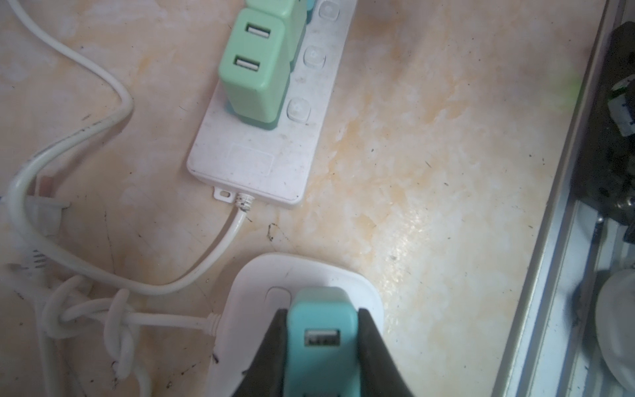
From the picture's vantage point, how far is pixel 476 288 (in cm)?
17.9

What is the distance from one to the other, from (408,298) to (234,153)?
162mm

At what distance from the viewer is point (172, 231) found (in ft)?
0.537

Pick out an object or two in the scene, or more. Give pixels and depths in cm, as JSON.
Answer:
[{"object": "small white socket block", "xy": [309, 275], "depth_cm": 13.9}, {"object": "teal plug", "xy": [321, 344], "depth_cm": 7.6}]

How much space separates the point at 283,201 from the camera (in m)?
0.149

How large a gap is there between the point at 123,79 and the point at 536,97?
37.1 cm

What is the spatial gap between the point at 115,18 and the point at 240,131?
0.521ft

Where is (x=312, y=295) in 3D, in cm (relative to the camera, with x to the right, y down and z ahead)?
(-0.4, 3.6, 8.8)

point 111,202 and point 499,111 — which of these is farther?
point 499,111

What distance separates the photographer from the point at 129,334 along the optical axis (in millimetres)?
131

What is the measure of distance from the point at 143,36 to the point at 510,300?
0.365 metres

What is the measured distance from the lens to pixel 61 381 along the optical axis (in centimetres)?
14.2

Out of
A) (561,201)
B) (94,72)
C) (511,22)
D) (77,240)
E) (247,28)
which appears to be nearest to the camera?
(247,28)

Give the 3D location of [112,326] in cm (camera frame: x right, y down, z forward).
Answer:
(-11.9, 6.9, 12.6)

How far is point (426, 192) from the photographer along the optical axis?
18.9 cm

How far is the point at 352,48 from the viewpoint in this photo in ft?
0.674

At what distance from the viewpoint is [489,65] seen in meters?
0.218

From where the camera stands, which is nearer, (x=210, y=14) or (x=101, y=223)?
(x=101, y=223)
